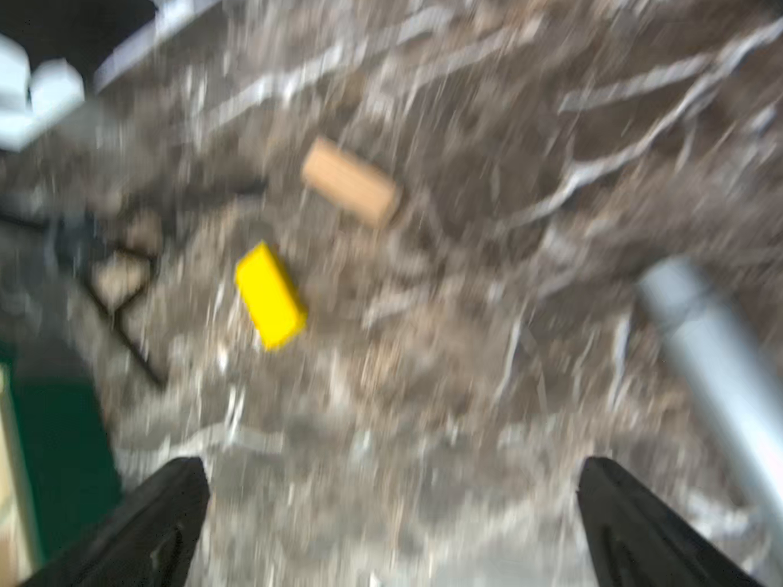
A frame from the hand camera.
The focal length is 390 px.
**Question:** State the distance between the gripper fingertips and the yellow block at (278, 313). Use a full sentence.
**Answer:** The gap from the gripper tips to the yellow block at (278, 313) is around 7.0 in.

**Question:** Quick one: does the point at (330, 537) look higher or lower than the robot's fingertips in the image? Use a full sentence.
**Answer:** In the image, the point at (330, 537) appears lower than the robot's fingertips.

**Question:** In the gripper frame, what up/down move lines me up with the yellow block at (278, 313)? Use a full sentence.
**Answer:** In the gripper frame, the vertical correction needed to align with the yellow block at (278, 313) is 2.4 in down.

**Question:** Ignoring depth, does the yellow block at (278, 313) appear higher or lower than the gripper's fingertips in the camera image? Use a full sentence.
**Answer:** In the camera image, the yellow block at (278, 313) appears higher than the gripper's fingertips.

